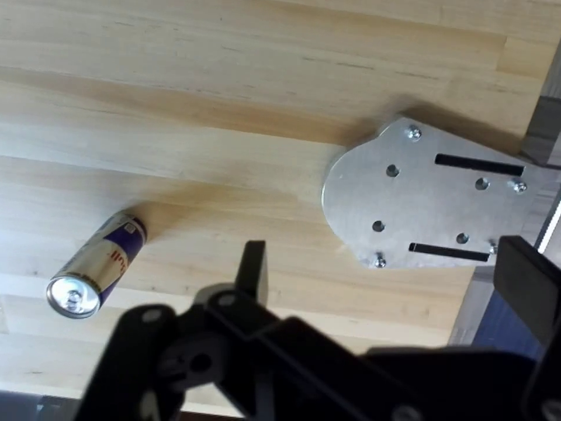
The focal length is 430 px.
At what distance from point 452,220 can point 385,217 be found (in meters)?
0.077

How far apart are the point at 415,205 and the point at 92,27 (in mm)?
387

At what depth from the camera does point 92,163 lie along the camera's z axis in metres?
0.501

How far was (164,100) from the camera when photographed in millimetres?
464

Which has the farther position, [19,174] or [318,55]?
[19,174]

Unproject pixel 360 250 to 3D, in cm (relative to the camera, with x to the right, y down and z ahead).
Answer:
(9.6, 4.8, 50.7)

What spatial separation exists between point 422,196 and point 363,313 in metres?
0.191

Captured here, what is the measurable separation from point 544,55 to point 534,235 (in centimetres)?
20.8

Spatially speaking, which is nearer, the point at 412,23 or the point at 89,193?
the point at 412,23

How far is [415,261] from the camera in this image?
0.508 meters

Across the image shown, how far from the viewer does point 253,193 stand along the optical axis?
504 mm

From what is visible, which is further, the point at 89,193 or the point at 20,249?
the point at 20,249

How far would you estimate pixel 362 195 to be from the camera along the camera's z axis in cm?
47.5

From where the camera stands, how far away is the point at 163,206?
0.520 meters

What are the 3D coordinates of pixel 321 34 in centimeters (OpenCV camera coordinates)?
(4.1, -17.6, 42.4)

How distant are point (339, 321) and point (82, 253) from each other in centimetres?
33.0

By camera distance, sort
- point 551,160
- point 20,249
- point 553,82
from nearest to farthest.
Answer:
point 20,249 → point 553,82 → point 551,160

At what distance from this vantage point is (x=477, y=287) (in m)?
0.713

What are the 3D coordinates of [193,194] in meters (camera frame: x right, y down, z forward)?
(-0.103, -0.019, 0.510)

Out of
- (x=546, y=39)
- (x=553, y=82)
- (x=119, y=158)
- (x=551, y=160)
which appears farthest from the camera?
(x=551, y=160)

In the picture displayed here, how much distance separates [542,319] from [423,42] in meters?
0.362

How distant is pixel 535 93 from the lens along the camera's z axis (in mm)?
432

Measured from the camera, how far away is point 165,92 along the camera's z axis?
1.509 feet
